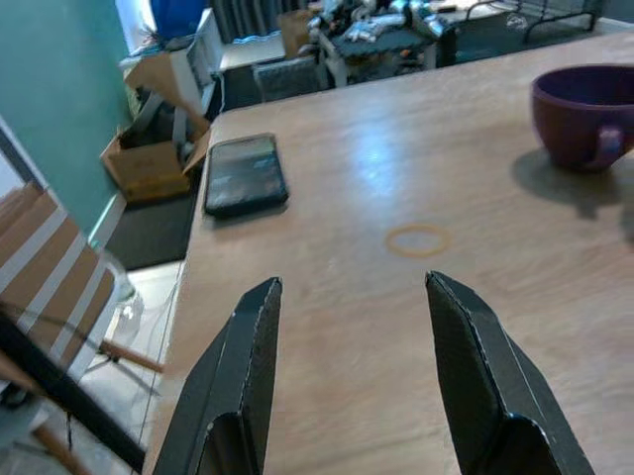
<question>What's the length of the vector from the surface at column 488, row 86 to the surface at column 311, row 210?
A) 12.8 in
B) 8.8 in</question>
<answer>A</answer>
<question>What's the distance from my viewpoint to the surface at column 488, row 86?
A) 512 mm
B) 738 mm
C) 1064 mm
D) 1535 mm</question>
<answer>A</answer>
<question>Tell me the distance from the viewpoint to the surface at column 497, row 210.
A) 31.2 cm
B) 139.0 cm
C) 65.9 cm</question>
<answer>A</answer>
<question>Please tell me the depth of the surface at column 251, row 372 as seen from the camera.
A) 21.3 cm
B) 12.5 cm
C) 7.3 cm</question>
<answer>C</answer>
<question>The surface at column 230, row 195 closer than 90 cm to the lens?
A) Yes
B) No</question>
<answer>A</answer>
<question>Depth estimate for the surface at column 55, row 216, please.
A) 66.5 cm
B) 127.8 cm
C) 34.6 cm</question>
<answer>A</answer>
